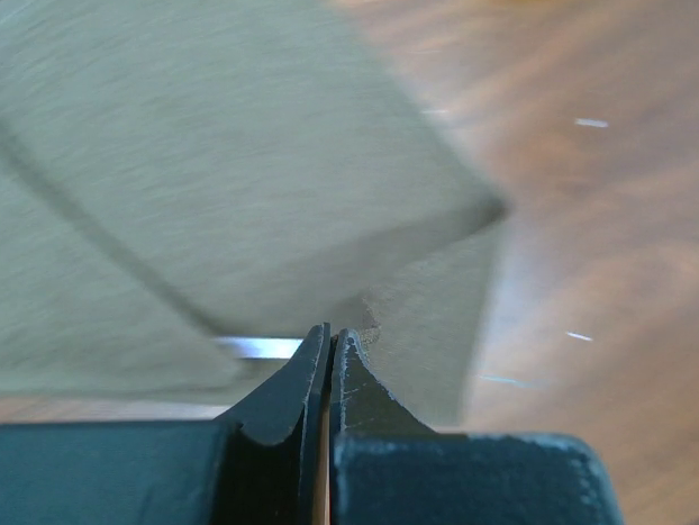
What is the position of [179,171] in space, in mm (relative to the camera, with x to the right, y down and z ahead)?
(-102, -54, 263)

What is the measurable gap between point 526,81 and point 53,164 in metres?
0.294

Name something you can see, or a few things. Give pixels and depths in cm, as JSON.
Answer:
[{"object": "silver knife", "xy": [256, 347], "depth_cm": 26.3}, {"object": "cloth", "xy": [273, 161], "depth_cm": 26.7}]

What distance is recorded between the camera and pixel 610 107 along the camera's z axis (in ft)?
0.926

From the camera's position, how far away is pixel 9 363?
26.1cm

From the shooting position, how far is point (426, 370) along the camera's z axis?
0.278 m

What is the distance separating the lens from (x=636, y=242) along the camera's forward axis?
0.939 ft

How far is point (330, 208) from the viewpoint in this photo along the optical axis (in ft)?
0.886

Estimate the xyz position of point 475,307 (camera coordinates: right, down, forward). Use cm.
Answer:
(8.1, 2.9, 28.0)

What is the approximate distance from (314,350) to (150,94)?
0.218 metres

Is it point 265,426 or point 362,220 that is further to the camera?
point 362,220

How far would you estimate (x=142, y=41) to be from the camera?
260mm

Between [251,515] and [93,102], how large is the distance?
0.927ft

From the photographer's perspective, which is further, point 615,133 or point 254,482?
point 615,133

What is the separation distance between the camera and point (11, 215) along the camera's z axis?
0.842 ft

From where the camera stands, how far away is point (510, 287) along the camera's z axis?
281mm

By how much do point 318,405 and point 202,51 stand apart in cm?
25.0
